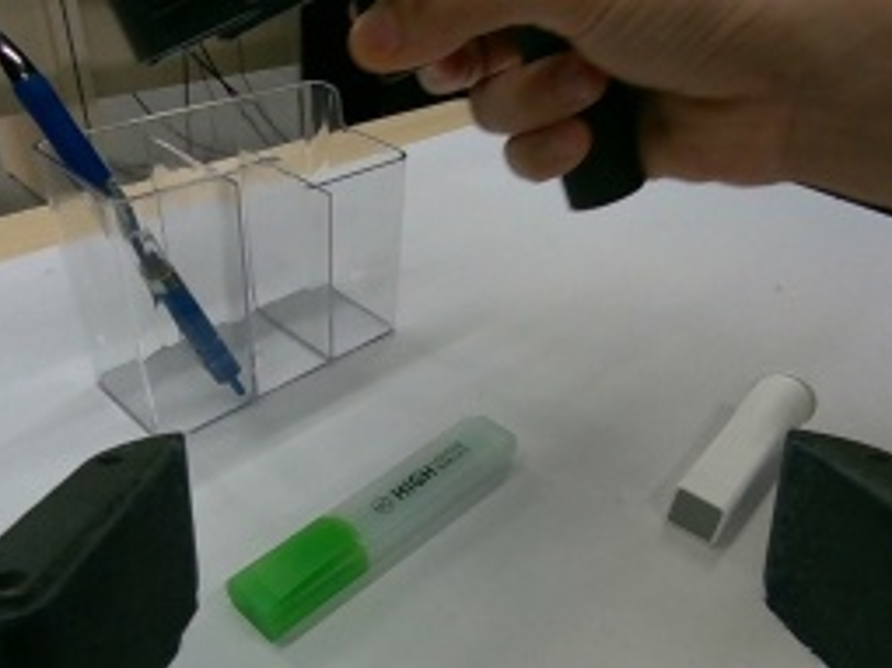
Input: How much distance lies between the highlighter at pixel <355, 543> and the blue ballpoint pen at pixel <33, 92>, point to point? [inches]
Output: 7.2
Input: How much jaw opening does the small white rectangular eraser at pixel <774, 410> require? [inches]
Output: 0.8
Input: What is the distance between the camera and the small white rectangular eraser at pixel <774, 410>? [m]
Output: 0.298
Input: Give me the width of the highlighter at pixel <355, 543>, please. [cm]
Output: 2.6
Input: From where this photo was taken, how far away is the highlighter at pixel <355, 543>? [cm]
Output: 24.6
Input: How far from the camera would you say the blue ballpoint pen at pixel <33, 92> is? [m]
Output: 0.248
